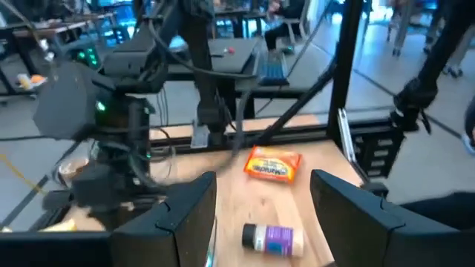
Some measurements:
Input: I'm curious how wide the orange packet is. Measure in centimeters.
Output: I'd estimate 13.0 centimeters.
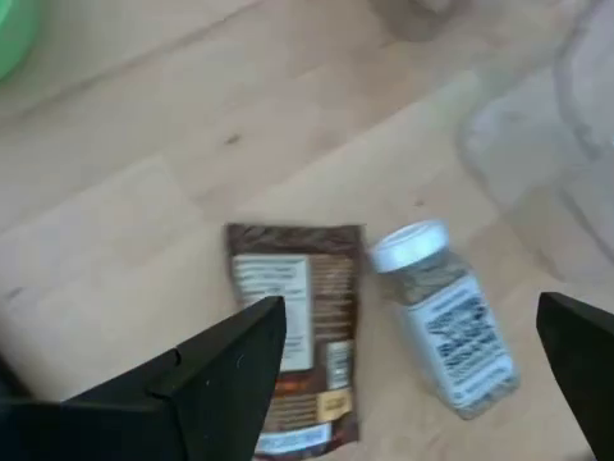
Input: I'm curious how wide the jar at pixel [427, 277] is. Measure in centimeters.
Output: I'd estimate 4.6 centimeters.
